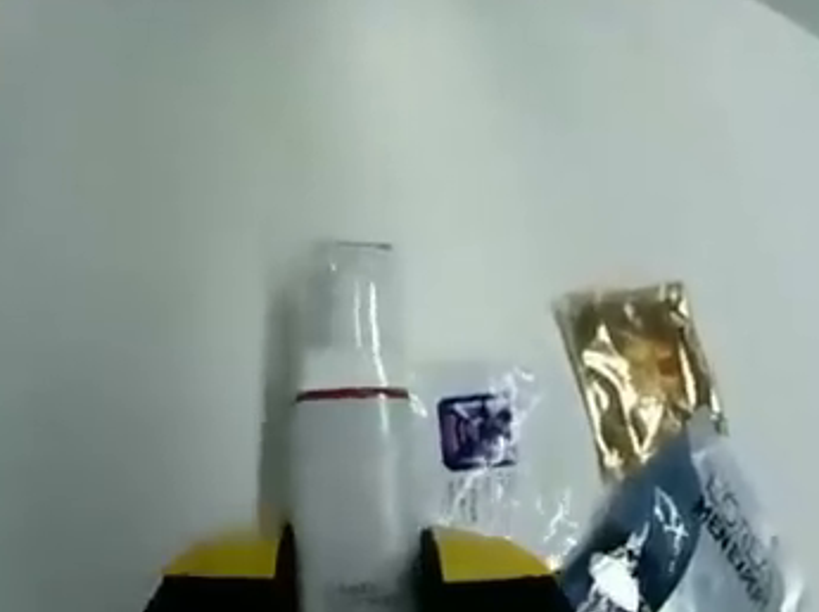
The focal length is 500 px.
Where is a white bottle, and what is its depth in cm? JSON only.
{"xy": [357, 511], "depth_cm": 10.5}
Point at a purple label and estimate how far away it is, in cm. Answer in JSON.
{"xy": [473, 421], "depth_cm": 14.4}
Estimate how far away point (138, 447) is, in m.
0.129
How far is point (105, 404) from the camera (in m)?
0.133
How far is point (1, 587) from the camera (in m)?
0.104
